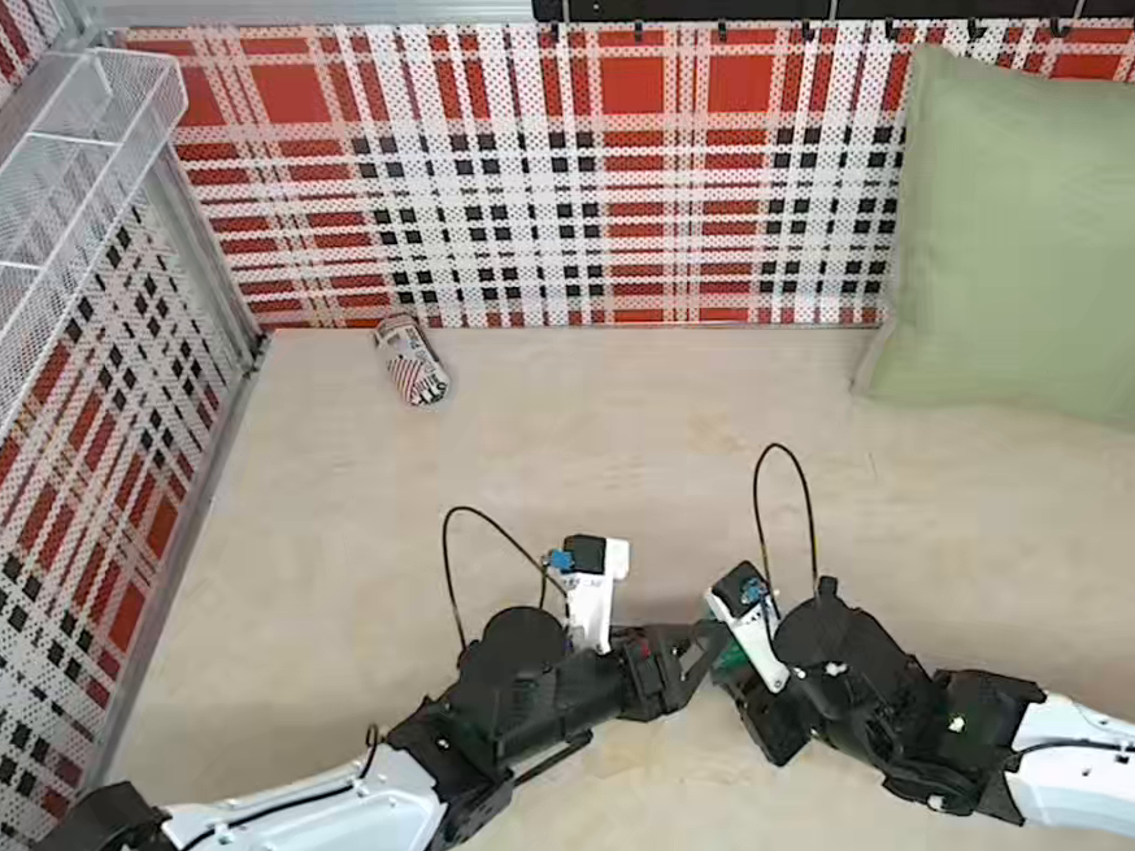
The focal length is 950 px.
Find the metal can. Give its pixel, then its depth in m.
(405, 347), 1.185 m
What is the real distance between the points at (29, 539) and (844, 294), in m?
0.956
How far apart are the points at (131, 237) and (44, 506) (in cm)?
32.1
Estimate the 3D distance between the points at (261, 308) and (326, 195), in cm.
20.8
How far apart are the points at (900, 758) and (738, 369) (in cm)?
67.1
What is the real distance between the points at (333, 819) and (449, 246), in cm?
79.5
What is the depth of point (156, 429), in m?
1.080
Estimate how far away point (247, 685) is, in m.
0.940
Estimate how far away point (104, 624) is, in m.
0.967
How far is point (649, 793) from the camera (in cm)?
87.7
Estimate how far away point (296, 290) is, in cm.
122.9
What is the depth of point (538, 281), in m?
1.237
